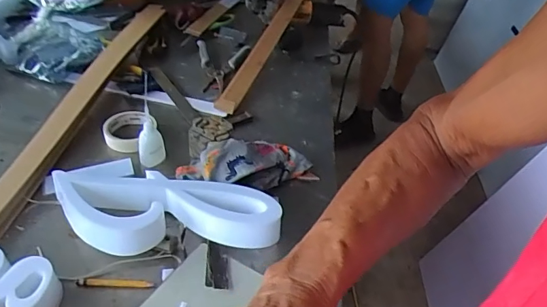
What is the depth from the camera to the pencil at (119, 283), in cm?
59.0
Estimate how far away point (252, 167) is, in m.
0.699
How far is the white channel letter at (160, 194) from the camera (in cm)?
64.4
